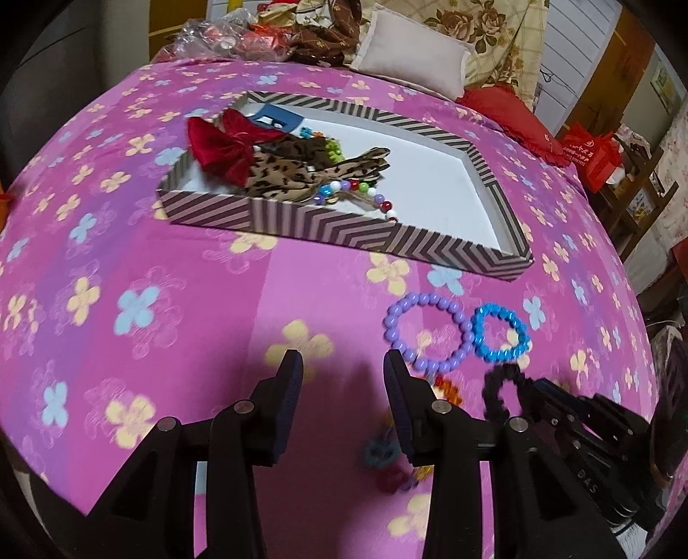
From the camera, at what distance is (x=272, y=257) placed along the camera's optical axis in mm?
189

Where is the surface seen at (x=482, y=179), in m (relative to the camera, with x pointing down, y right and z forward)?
(-0.144, 0.181, 0.292)

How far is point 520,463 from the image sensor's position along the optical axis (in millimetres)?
48

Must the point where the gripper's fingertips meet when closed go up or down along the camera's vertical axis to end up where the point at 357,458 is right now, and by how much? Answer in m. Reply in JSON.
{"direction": "down", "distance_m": 0.064}

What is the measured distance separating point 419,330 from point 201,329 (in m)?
0.149

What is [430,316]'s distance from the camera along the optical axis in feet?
0.629

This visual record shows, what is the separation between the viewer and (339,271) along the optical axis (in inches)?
7.67

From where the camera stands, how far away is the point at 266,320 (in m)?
0.164

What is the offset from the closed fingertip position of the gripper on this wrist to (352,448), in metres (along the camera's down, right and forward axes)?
(0.058, 0.005, 0.004)

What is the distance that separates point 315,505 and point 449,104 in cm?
75.9

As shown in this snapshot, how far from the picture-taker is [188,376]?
134 mm

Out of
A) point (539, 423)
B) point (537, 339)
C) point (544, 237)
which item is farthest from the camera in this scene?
point (544, 237)

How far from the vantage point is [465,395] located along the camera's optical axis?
16.4cm

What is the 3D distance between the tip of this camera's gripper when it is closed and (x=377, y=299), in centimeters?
6.9

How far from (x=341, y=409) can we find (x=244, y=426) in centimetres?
8.8

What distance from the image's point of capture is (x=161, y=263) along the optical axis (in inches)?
6.49

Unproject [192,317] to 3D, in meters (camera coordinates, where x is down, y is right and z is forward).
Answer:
(0.018, -0.100, 0.153)

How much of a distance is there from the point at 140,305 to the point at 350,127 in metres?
0.323

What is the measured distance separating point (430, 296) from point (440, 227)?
0.090 m

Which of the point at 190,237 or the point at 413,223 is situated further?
the point at 413,223

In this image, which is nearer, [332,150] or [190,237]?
[190,237]

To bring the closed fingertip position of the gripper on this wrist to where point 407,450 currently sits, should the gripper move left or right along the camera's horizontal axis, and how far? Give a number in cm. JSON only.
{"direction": "right", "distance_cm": 2.0}

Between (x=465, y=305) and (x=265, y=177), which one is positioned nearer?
(x=265, y=177)

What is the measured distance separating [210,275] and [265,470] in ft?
0.433

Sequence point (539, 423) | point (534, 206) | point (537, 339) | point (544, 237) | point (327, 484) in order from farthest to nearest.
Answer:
point (534, 206) → point (544, 237) → point (537, 339) → point (539, 423) → point (327, 484)

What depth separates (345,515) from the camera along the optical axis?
0.365 feet

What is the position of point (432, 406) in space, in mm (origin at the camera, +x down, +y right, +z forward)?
(38, 29, 77)
